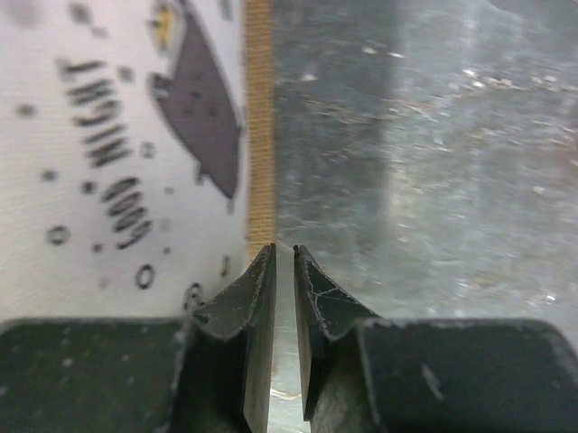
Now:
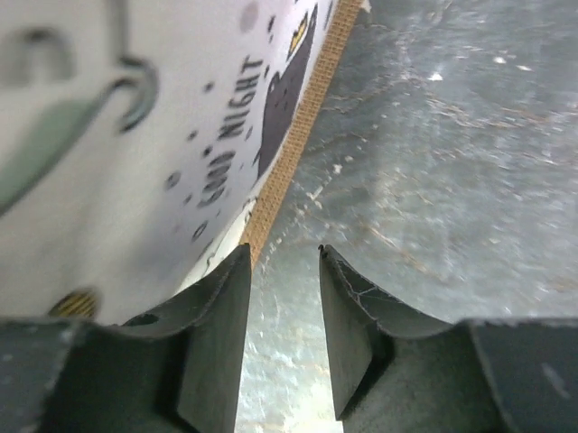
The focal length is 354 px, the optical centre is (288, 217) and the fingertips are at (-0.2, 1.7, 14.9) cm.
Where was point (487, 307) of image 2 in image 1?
[408, 309]
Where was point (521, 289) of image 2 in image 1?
[441, 287]
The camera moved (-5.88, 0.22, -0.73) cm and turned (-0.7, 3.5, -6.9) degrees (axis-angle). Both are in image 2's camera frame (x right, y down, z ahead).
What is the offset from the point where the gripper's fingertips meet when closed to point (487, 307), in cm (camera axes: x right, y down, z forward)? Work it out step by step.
Match in image 1: (408, 309)
Lens distortion: small
Without the rotation = (408, 309) rotated by (0.7, -3.5, 6.9) degrees = (373, 315)
Shift in x = 373 - 487 = -114 px
Pixels from centre = 373 - 288 = 85 px
Depth = (focal length · move right - pixels from centre · move ahead) / shift = (354 · (-5.88) - 85 · (-0.73)) / (-114) = (-2081.52 - (-62.05)) / (-114) = -2019.47 / (-114) = 17.7 cm
Right of the camera = (x - centre x) · depth / focal length = (487 - 288) · 17.7 / 354 = 9.9 cm
Down from the camera = (y - centre y) · depth / focal length = (307 - 217) · 17.7 / 354 = 4.5 cm
From the fingertips = (right, down, depth) - fingertips = (9.9, 4.5, 17.7) - (-0.2, 1.7, 14.9) = (10.1, 2.8, 2.8) cm
Between the fingers? no
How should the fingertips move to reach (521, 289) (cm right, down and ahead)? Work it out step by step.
Match in image 1: (441, 287)
Lens distortion: small
Without the rotation = (441, 287) rotated by (0.7, -3.5, 6.9) degrees = (407, 297)
Shift in x = 407 - 521 = -114 px
Pixels from centre = 407 - 288 = 119 px
Depth = (focal length · move right - pixels from centre · move ahead) / shift = (354 · (-5.88) - 119 · (-0.73)) / (-114) = (-2081.52 - (-86.87)) / (-114) = -1994.65 / (-114) = 17.5 cm
Right of the camera ≈ 11.7 cm
Down from the camera ≈ 3.6 cm
From the fingertips = (right, down, depth) - fingertips = (11.7, 3.6, 17.5) - (-0.2, 1.7, 14.9) = (11.9, 1.9, 2.6) cm
Between the fingers? no
